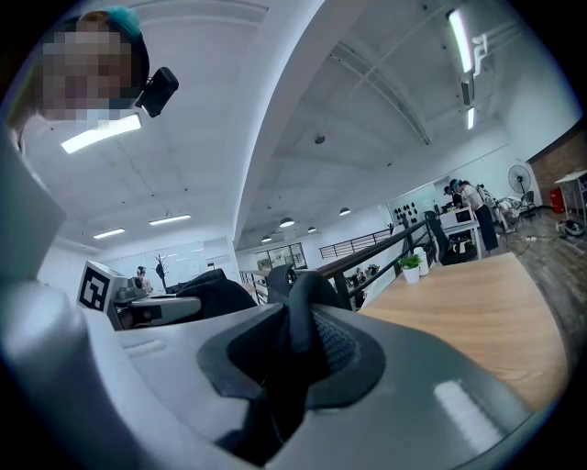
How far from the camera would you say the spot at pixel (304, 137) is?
roughly 2.942 metres
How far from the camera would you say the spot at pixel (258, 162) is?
roughly 1.389 metres
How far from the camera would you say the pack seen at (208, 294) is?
roughly 0.190 metres
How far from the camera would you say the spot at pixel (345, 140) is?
roughly 3.290 metres
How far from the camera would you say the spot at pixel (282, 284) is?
roughly 0.772 metres
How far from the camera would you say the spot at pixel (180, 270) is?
roughly 3.896 metres
